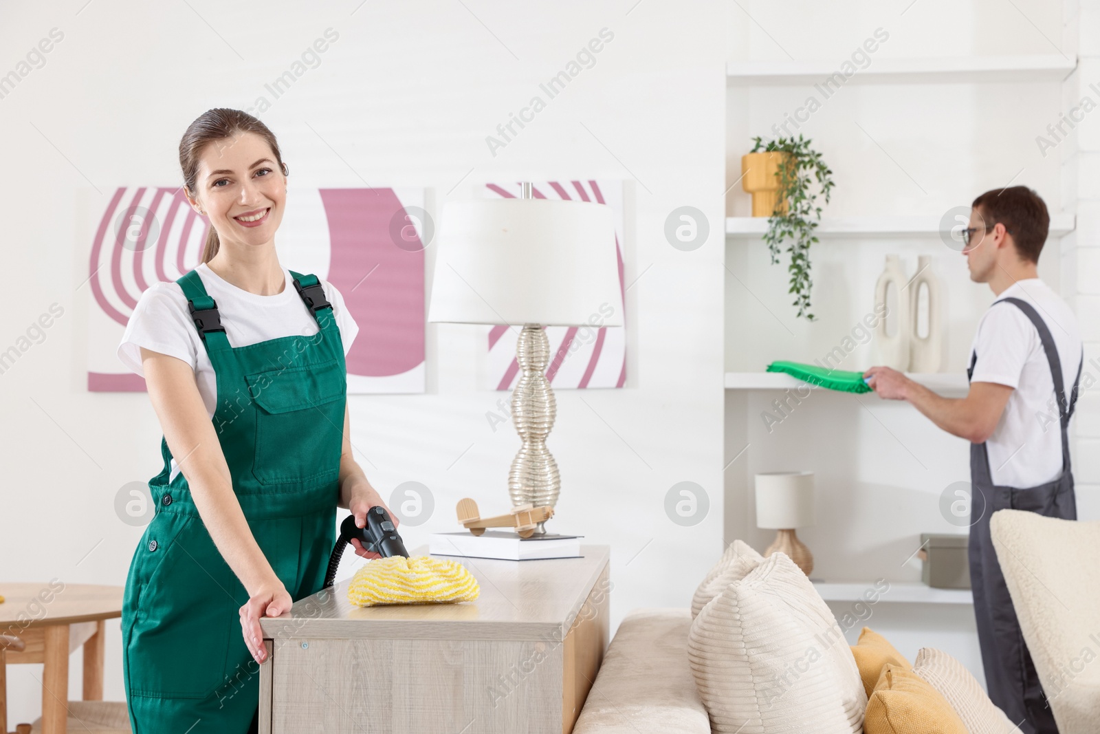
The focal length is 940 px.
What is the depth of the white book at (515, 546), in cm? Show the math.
Endpoints: (429, 540), (579, 549)
Physical size ~ 29.0 cm
Apparent size = sqrt((579 - 429)**2 + (549 - 540)**2) = 150 px
Depth = focal length * physical size / apparent size = 940 * 29.0 / 150 = 181.7 cm
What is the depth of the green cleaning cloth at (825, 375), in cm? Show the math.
Endpoints: (766, 369), (868, 384)
Physical size ~ 33.7 cm
Apparent size = sqrt((868 - 766)**2 + (384 - 369)**2) = 103 px
Depth = focal length * physical size / apparent size = 940 * 33.7 / 103 = 307.6 cm
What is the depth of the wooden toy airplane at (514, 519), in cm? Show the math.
Endpoints: (456, 507), (552, 517)
Physical size ~ 18.5 cm
Apparent size = sqrt((552 - 456)**2 + (517 - 507)**2) = 97 px
Depth = focal length * physical size / apparent size = 940 * 18.5 / 97 = 179.3 cm
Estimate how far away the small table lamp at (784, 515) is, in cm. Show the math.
Endpoints: (806, 472), (806, 575)
Physical size ~ 34.2 cm
Apparent size = 575 - 472 = 103 px
Depth = focal length * physical size / apparent size = 940 * 34.2 / 103 = 312.1 cm
